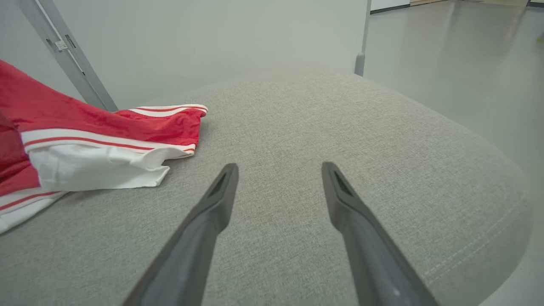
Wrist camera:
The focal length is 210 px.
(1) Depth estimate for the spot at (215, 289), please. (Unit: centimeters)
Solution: It's 15.8 centimeters away.
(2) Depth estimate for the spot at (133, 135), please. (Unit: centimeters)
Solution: It's 23.7 centimeters away.
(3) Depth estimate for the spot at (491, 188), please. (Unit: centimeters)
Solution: It's 20.0 centimeters away.
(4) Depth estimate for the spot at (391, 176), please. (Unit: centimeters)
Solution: It's 21.5 centimeters away.
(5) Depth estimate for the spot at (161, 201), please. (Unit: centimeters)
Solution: It's 21.2 centimeters away.
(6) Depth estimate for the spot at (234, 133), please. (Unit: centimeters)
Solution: It's 28.5 centimeters away.
